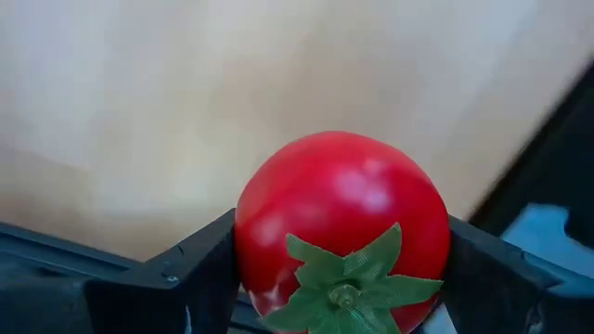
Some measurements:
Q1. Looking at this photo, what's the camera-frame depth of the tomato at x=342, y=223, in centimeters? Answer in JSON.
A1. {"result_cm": 7.2}

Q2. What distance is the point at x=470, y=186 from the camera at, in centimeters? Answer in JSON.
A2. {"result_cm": 20.4}

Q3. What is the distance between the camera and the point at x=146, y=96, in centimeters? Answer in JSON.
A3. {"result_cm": 17.1}

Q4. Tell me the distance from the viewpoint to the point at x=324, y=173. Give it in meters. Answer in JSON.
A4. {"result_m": 0.075}

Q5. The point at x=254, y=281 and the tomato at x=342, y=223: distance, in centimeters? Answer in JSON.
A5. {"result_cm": 2.9}

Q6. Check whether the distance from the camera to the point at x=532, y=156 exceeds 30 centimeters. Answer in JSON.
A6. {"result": false}

